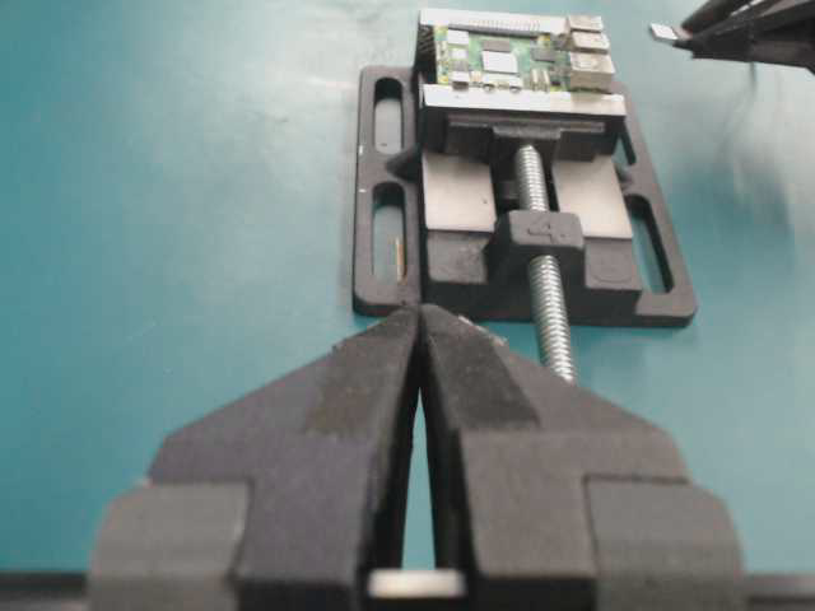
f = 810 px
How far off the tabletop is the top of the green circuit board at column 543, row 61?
~0.061 metres
